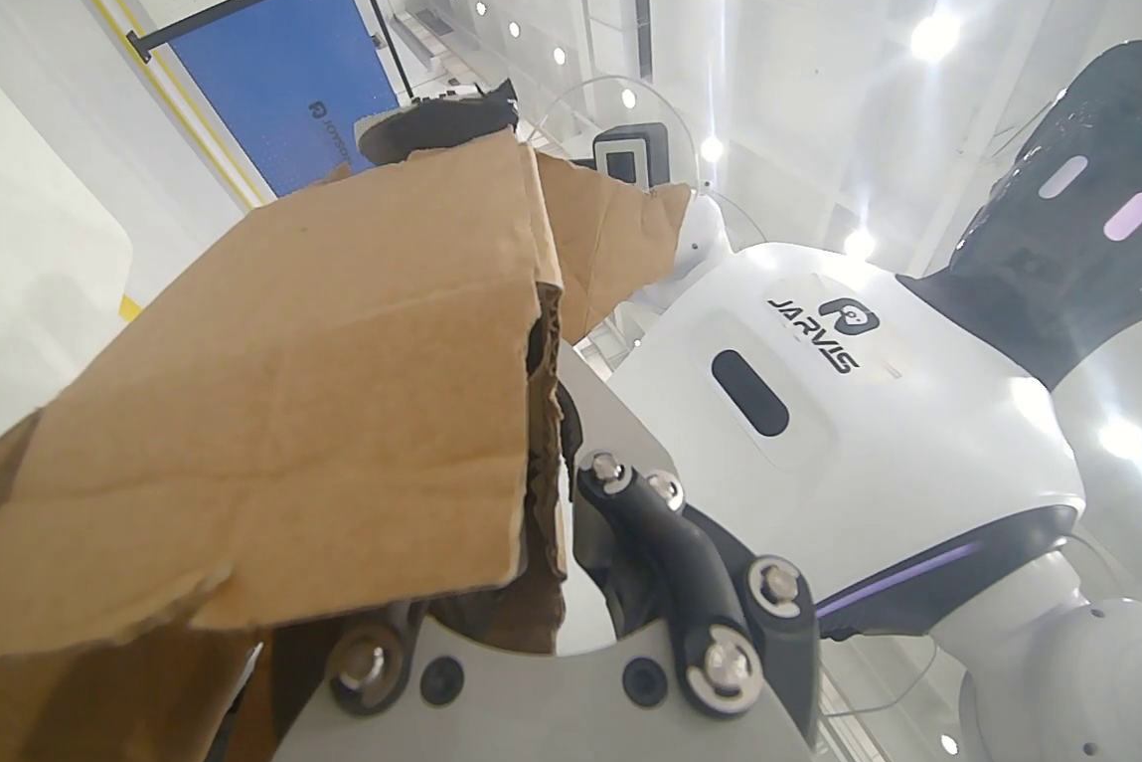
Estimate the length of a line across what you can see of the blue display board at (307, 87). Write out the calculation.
Actual size ≈ 87.8 cm
Edge pixels: (224, 124), (378, 56)
Size in pixels = √((378 - 224)² + (124 - 56)²) = 168 px
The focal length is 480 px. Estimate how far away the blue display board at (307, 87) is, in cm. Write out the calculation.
Depth = focal length × actual size / size in pixels = 480 × 87.8 / 168 = 250.9 cm
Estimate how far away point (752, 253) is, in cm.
38.2
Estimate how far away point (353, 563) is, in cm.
5.8
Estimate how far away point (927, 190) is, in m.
3.779
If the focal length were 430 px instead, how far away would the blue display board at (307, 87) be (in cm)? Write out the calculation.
Depth = focal length × actual size / size in pixels = 430 × 87.8 / 168 = 224.7 cm
